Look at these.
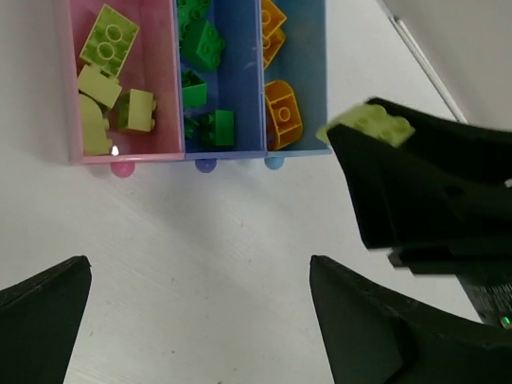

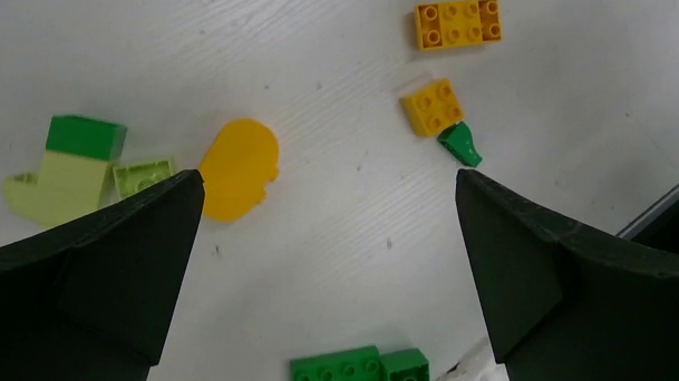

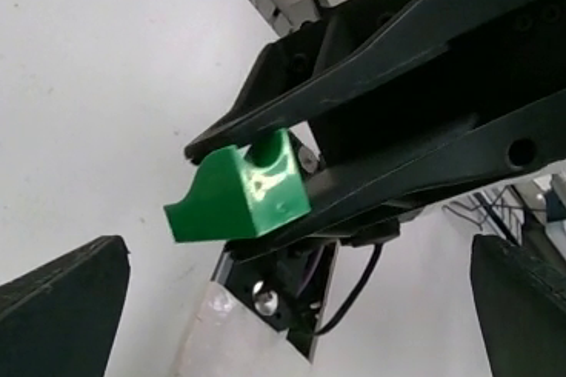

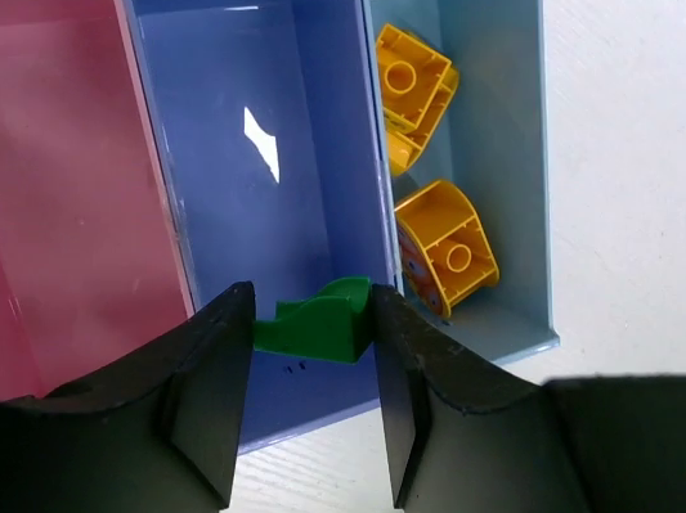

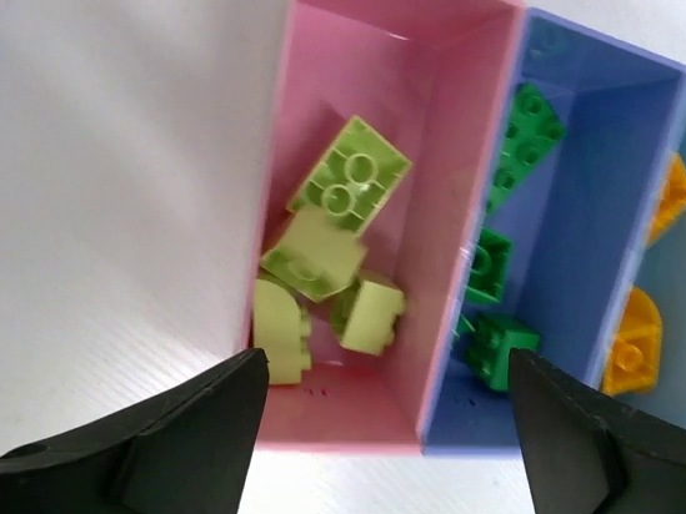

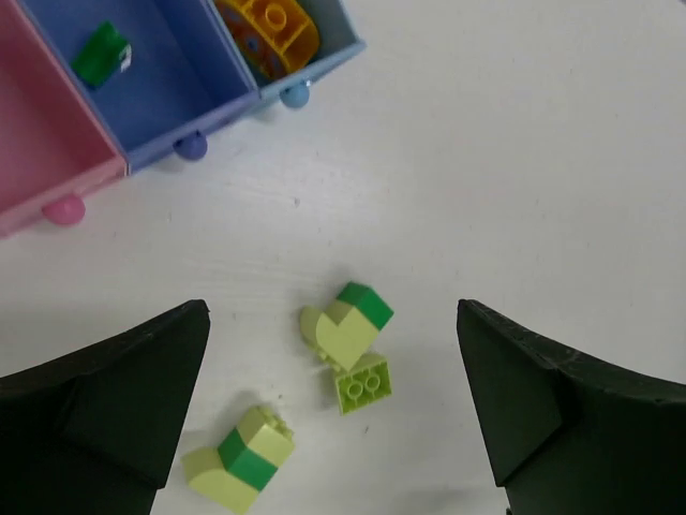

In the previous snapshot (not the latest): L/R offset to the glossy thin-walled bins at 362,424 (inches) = 0.4 left
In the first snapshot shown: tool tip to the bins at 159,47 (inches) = 8.3
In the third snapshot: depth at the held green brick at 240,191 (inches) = 4.8
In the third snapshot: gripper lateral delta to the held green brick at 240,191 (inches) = 0.4 left
